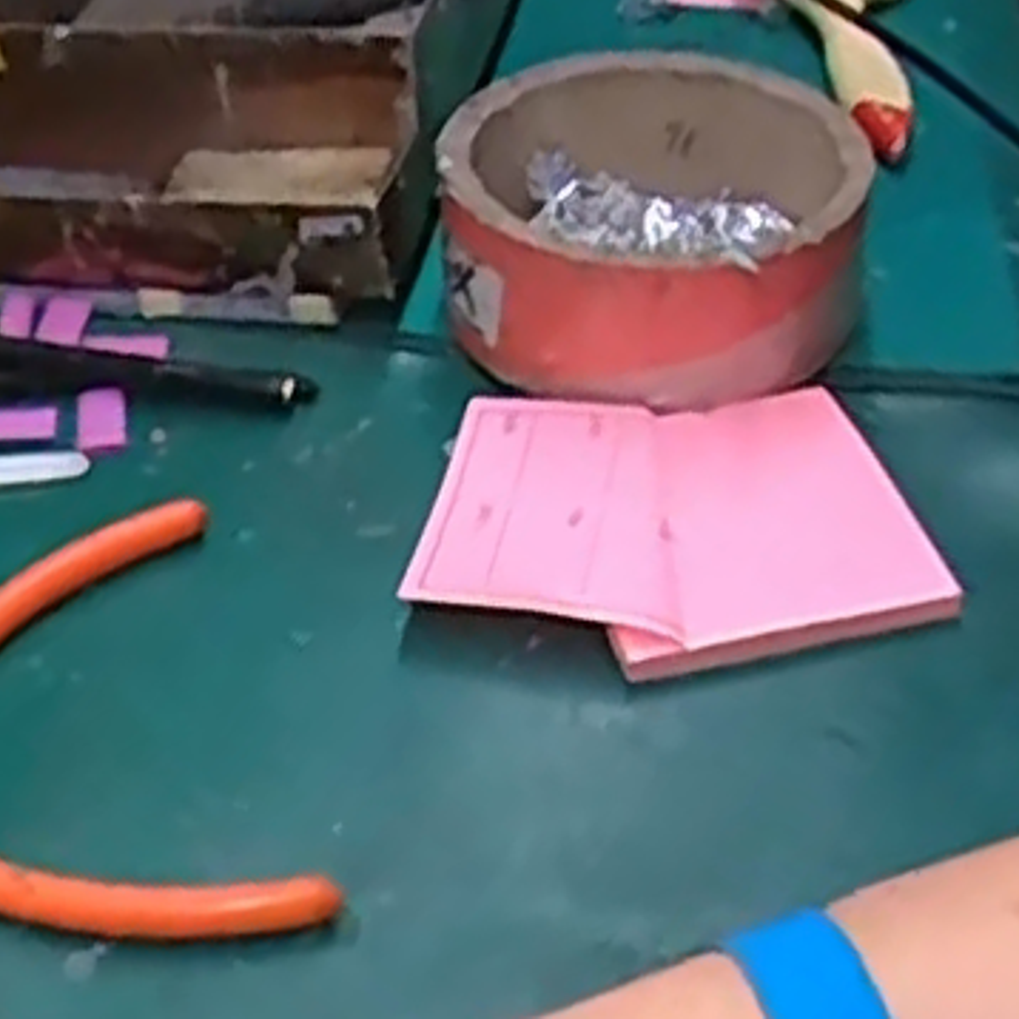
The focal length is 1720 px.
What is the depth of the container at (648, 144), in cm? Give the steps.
Edges: (440, 224), (865, 224)
Real size ≈ 12.7 cm
Size in the image = 865 - 440 = 425 px
Depth = focal length × real size / size in the image = 1720 × 12.7 / 425 = 51.4 cm
